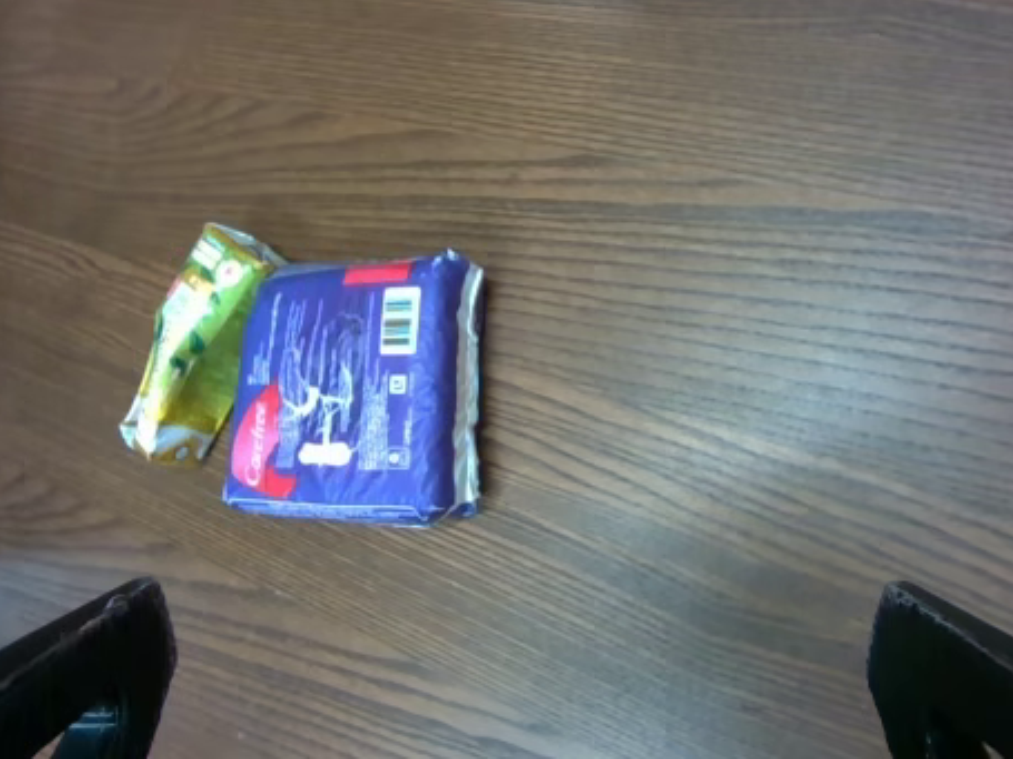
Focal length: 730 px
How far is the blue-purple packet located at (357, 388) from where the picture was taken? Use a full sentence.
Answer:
In camera coordinates, the blue-purple packet located at (357, 388) has a depth of 34.2cm.
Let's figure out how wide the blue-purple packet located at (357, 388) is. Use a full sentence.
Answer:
To fit around the blue-purple packet located at (357, 388), the fingers should spread 12.2cm.
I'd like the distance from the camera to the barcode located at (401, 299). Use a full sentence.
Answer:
The barcode located at (401, 299) lies at roughly 34.3cm from the camera.
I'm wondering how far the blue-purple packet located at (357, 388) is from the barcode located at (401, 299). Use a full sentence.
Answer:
The segment joining the barcode located at (401, 299) and the blue-purple packet located at (357, 388) has a length of 4.7cm.
